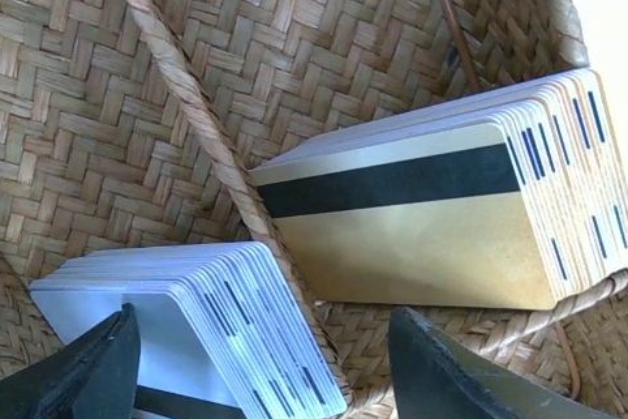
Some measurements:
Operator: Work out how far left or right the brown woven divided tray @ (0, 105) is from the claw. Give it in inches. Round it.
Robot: 3 left
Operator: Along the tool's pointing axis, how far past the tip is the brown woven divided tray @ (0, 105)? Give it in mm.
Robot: 65
